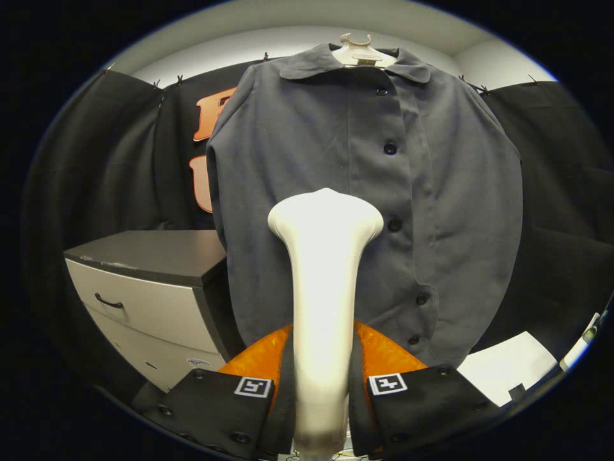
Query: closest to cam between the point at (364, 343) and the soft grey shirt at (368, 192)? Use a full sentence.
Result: Of the point at (364, 343) and the soft grey shirt at (368, 192), the lower depth value goes to the point at (364, 343).
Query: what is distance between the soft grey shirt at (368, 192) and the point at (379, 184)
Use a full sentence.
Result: The distance of the soft grey shirt at (368, 192) from the point at (379, 184) is about 17 mm.
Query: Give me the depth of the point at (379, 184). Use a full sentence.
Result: The range from the camera to the point at (379, 184) is 207 mm.
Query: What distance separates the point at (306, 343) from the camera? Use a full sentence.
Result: The estimated depth of the point at (306, 343) from the camera is 103 mm.
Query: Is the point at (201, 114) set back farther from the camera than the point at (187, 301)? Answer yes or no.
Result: yes
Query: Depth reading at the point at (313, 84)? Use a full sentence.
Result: The range from the camera to the point at (313, 84) is 208 mm.
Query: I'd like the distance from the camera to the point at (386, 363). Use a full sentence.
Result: The point at (386, 363) appears at a camera distance of 77 mm.
